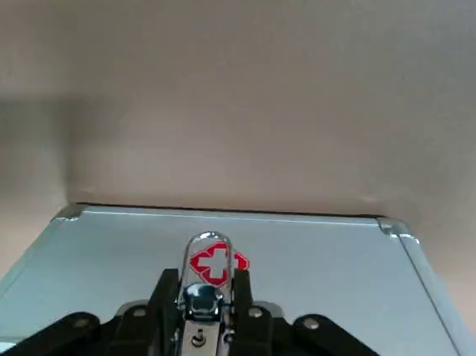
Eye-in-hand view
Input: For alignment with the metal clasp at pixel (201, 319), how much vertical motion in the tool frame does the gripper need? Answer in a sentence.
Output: Shift 8mm down to line up.
